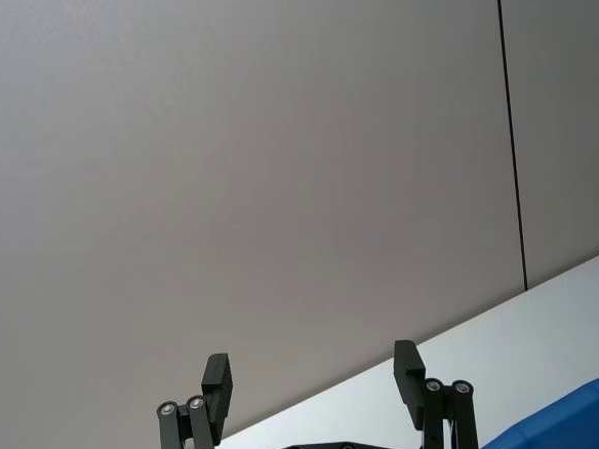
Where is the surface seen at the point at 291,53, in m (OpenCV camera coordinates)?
(-0.007, -0.158, 0.374)

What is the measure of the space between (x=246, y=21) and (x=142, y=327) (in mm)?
306

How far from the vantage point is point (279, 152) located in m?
0.40

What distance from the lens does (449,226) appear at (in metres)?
0.48

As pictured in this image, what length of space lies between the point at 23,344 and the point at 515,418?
47.2cm

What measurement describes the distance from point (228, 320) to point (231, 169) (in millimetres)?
159

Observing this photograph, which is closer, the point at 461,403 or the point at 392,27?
the point at 461,403

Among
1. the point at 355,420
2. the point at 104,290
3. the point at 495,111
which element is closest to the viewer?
the point at 104,290

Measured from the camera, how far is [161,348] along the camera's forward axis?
1.349 ft

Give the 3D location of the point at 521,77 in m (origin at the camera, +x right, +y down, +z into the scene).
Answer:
(0.253, -0.168, 0.457)

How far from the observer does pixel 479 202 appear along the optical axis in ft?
1.60

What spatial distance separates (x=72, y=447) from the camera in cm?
40.9

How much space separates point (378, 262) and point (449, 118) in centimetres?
17.9

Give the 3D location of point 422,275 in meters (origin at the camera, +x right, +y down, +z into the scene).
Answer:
(0.149, 0.062, 0.490)

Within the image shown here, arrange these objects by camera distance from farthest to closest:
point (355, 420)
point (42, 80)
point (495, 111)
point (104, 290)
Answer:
point (495, 111) → point (355, 420) → point (104, 290) → point (42, 80)

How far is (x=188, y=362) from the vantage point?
0.42 meters

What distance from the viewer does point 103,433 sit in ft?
1.36

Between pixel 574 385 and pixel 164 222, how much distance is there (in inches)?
17.18

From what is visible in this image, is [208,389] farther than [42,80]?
No

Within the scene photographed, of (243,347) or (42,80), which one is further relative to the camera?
(243,347)

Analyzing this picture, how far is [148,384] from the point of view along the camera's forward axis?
417 mm

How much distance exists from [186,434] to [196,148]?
26.9 cm

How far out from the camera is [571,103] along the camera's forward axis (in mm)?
487
